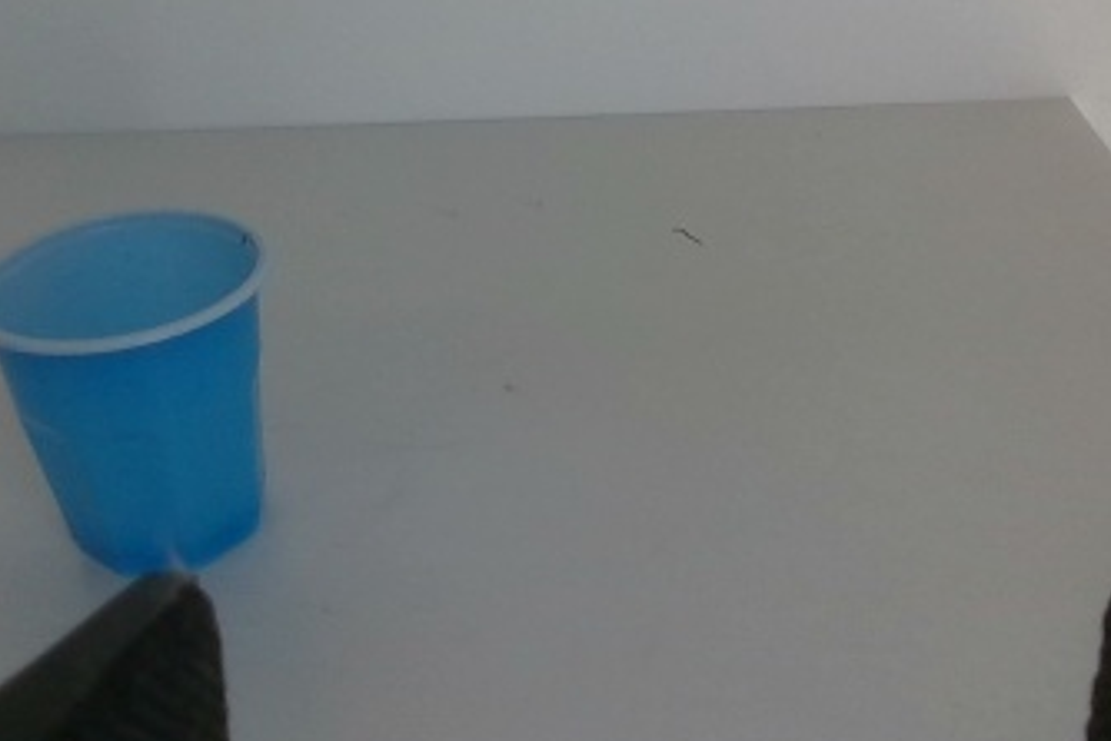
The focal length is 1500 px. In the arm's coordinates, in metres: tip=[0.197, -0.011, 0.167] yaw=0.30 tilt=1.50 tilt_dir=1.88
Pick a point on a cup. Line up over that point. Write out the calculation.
Cup: at (134, 393)
Going straight down, the gripper lands: below the image
Gap right in the image ≈ -0.117 m
Gap up in the image ≈ 0.211 m
Image right, in the arm's axes = (cos(yaw), sin(yaw)) = (cos(0.30), sin(0.30)) = (0.955, 0.296)
Image up, in the arm's axes = (-sin(yaw), cos(yaw)) = (-0.296, 0.955)
Move = gap right × image right + gap up × image up = -0.117 × (0.955, 0.296) + 0.211 × (-0.296, 0.955) = (-0.174, 0.167) m
New position = tip + move = (0.197, -0.011) + (-0.174, 0.167) = (0.023, 0.156) m
Distance to move = √((-0.174)² + 0.167²) = 0.241 m
Lined up before moving (within 0.02 m)? 0.241 ≥ 0.02, so no
